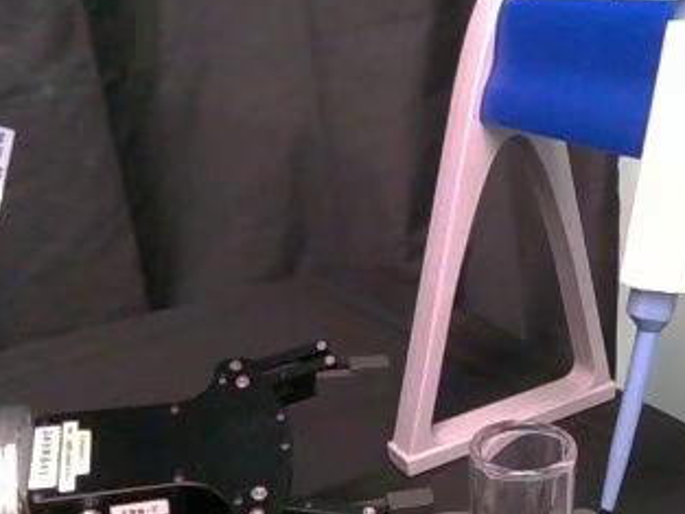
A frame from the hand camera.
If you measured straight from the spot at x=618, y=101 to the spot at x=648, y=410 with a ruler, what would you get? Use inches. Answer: About 10.6 in.
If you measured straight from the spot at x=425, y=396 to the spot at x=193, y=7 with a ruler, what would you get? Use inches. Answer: About 16.0 in.
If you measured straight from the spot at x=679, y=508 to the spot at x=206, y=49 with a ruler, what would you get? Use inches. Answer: About 20.8 in.
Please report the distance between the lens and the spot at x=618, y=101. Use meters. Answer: About 0.380 m.
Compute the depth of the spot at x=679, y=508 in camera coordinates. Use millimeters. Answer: About 465 mm.
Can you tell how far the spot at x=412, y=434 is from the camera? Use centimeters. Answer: About 52.1 cm.
